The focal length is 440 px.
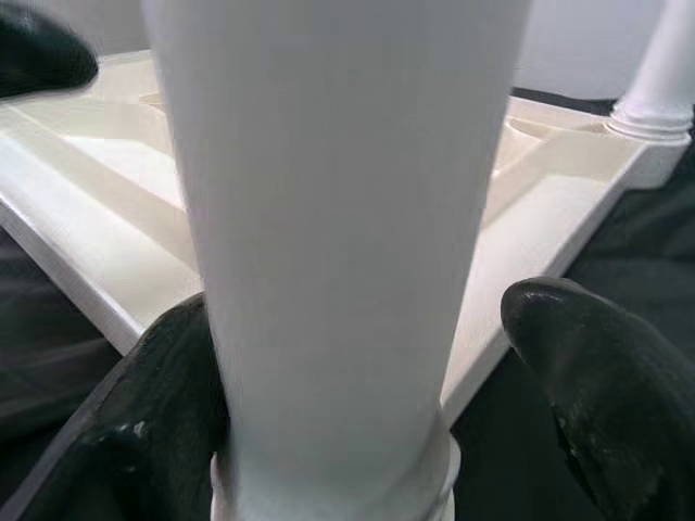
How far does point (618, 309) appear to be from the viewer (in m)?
0.07

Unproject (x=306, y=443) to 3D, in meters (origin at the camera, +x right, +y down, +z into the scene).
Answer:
(-0.006, 0.027, 0.063)

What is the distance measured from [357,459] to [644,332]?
4.8cm

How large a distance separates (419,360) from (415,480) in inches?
1.11

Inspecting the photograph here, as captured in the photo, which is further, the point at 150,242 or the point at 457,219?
the point at 150,242

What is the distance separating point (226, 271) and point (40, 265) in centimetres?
19.9

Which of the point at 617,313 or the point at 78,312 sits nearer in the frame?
the point at 617,313

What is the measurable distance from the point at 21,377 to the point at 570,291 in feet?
0.57

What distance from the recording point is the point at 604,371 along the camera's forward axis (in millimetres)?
67

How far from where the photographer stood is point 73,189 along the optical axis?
25.9cm

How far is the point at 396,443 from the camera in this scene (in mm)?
68

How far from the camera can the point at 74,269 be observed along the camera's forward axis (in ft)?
0.63

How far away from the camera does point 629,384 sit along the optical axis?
63 mm

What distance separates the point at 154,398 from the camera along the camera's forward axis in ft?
0.19

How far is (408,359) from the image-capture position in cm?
6.0

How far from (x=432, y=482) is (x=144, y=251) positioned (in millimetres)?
186

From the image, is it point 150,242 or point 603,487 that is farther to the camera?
point 150,242

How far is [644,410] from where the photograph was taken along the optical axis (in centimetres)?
6.0

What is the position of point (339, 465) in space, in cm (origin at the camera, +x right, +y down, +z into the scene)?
(-0.1, 3.1, 6.5)

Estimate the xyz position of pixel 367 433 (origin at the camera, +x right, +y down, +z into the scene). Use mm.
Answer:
(3, 26, 64)

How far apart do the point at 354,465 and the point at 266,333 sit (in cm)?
2.6
